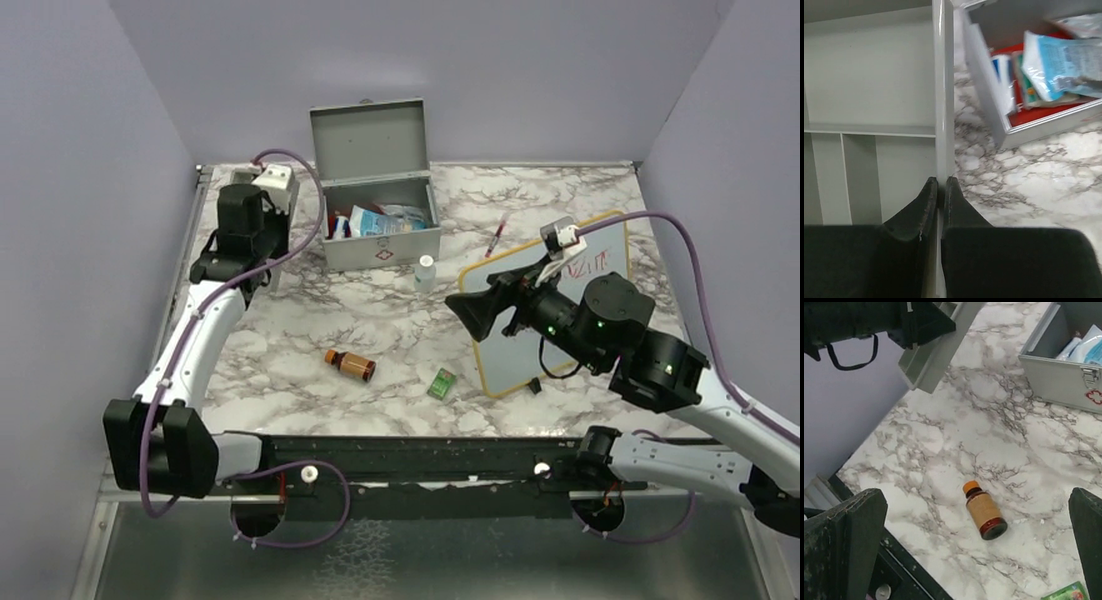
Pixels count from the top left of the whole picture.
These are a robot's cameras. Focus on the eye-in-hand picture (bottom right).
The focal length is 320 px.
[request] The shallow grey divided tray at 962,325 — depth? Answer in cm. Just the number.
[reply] 48.2
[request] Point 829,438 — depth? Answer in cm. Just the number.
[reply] 79.1
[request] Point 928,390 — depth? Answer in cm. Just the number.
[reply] 52.1
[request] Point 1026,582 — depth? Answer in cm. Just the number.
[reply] 44.9
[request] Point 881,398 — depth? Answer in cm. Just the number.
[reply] 83.2
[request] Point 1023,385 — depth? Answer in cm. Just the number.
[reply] 64.5
